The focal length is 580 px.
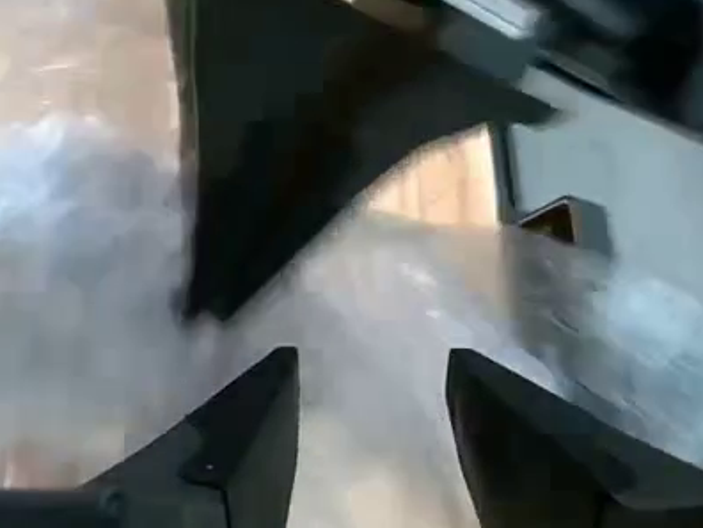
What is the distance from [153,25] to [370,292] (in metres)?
0.171

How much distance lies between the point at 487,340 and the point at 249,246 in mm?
216

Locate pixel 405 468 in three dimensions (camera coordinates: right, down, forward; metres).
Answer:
(0.024, 0.093, 0.261)

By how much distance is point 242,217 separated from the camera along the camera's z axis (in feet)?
0.371

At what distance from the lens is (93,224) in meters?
0.236

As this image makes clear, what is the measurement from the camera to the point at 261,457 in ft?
0.229

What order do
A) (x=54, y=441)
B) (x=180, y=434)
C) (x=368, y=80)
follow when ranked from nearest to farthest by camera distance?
(x=180, y=434) < (x=368, y=80) < (x=54, y=441)

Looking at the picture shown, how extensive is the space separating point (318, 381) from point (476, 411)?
17.1 centimetres

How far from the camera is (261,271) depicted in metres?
0.120

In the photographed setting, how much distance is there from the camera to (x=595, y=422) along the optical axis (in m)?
0.076

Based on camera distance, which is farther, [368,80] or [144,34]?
[144,34]

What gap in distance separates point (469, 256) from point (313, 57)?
23.6 cm

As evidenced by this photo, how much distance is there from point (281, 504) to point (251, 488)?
0.023 meters

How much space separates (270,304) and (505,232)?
15.3 centimetres

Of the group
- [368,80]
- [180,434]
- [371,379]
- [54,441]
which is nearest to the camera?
[180,434]

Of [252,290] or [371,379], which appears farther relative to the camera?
[371,379]

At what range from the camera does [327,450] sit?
0.248m

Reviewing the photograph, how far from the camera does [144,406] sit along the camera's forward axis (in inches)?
8.68

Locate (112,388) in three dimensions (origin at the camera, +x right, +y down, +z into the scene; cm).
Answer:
(-9.3, 4.8, 21.8)

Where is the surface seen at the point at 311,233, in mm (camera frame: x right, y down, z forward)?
(-8, -6, 117)

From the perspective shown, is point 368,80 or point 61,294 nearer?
point 368,80

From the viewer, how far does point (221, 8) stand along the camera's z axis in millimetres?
92

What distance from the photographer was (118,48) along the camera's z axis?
0.270m
